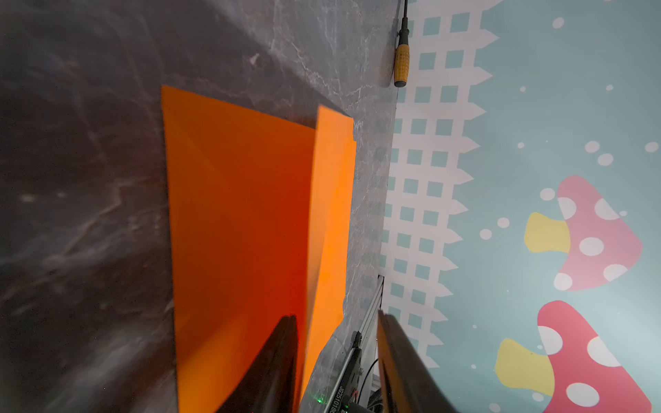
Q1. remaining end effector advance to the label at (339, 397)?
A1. 9.7 cm

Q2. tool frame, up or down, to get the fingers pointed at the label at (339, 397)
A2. down

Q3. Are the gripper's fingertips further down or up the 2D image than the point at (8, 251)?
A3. down

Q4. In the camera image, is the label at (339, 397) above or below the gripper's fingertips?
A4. below

